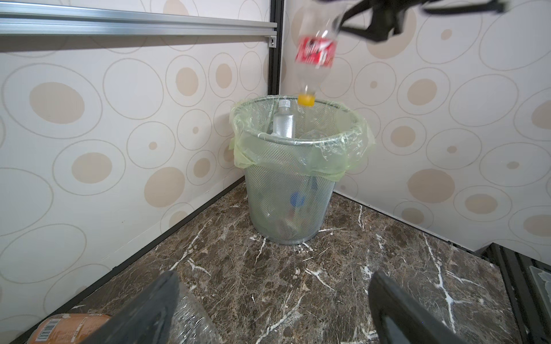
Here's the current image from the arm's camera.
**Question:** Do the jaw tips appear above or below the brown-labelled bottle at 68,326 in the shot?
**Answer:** above

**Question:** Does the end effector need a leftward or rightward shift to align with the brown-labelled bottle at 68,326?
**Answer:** left

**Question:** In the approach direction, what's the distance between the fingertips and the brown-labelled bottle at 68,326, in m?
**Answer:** 0.10 m

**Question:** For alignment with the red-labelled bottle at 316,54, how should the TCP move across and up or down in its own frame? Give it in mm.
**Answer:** right 78 mm, up 109 mm

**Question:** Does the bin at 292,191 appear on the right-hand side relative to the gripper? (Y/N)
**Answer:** Y

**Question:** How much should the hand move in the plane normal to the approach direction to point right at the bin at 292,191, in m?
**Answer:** right 0.04 m, down 0.12 m

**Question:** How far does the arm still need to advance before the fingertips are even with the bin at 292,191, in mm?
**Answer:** 268 mm

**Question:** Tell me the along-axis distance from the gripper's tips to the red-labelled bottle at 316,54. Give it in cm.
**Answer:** 32 cm

